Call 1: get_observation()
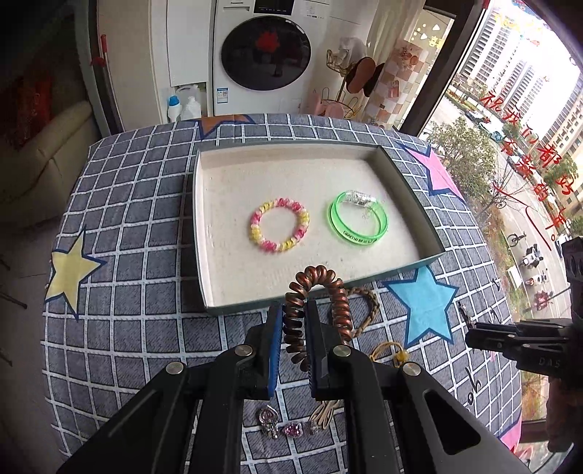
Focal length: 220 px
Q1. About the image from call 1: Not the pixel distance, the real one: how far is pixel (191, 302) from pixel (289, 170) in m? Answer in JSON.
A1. {"answer_m": 0.216}

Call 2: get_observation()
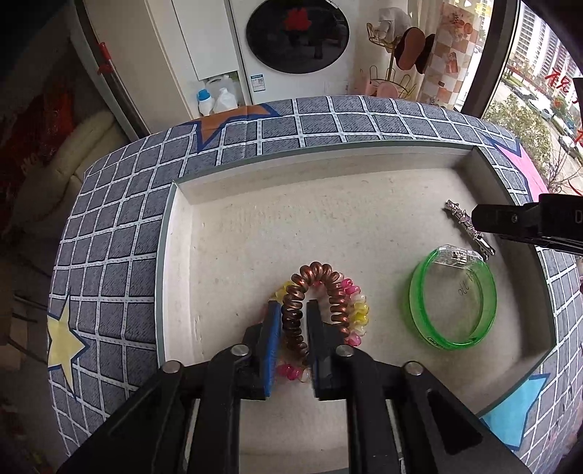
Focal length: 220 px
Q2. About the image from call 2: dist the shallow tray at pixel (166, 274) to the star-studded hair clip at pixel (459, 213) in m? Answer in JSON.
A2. {"answer_m": 0.234}

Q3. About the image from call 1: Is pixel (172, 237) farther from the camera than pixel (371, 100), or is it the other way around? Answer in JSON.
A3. {"answer": "pixel (371, 100)"}

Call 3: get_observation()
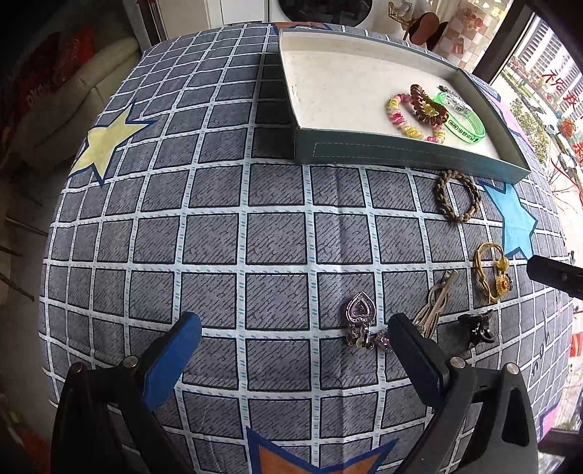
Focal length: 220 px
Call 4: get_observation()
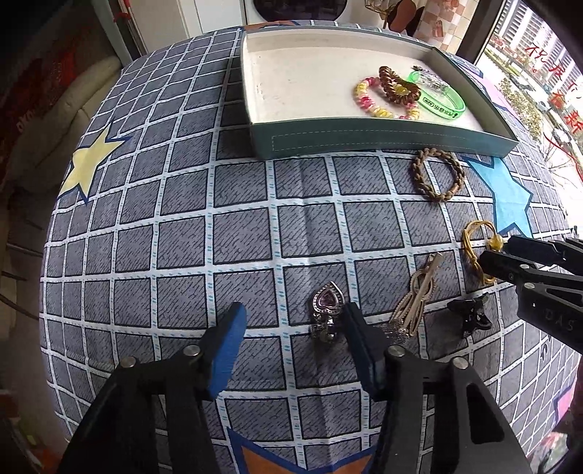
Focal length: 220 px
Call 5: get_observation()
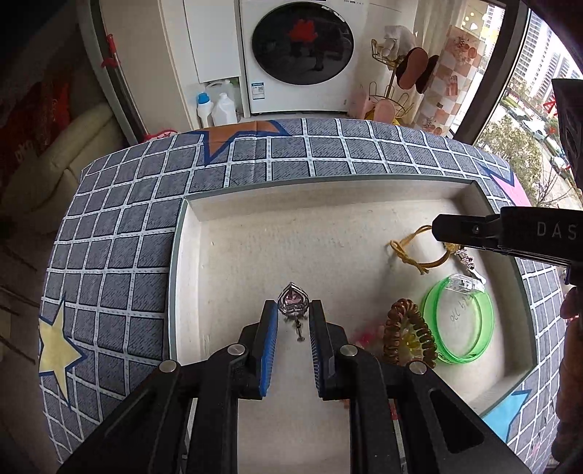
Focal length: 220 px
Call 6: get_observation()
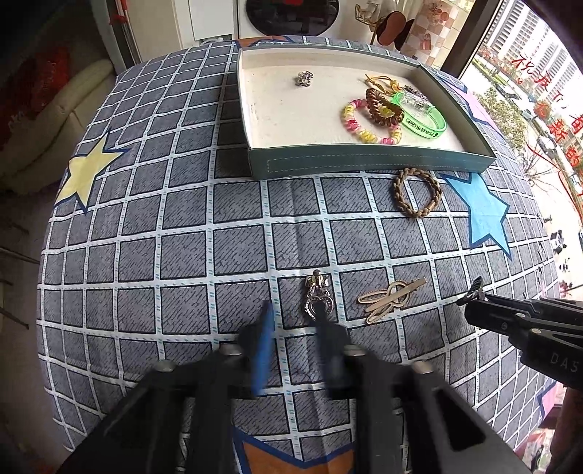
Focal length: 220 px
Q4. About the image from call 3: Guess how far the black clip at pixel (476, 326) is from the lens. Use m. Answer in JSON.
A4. {"answer_m": 0.117}

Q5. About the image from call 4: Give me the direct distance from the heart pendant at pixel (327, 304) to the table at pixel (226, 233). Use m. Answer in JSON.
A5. {"answer_m": 0.076}

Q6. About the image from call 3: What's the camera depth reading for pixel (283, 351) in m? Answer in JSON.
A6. {"answer_m": 0.121}

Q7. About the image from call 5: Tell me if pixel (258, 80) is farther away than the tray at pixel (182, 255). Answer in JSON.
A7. {"answer": true}

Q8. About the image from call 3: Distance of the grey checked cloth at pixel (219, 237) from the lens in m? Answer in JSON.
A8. {"answer_m": 0.139}

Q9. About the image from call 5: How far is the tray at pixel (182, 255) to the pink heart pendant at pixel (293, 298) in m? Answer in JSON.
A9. {"answer_m": 0.085}

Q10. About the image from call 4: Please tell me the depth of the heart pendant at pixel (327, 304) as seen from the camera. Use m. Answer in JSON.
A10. {"answer_m": 0.125}

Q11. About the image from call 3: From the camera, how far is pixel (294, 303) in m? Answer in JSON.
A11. {"answer_m": 0.130}

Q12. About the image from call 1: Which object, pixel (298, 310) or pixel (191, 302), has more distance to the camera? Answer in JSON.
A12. {"answer": "pixel (191, 302)"}

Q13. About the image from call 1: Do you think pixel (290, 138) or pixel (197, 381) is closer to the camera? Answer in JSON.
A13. {"answer": "pixel (197, 381)"}

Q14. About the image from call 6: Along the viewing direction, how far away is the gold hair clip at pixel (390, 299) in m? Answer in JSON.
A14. {"answer_m": 0.148}

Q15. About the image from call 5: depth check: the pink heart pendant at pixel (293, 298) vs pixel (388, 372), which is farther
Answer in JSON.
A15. {"answer": "pink heart pendant at pixel (293, 298)"}

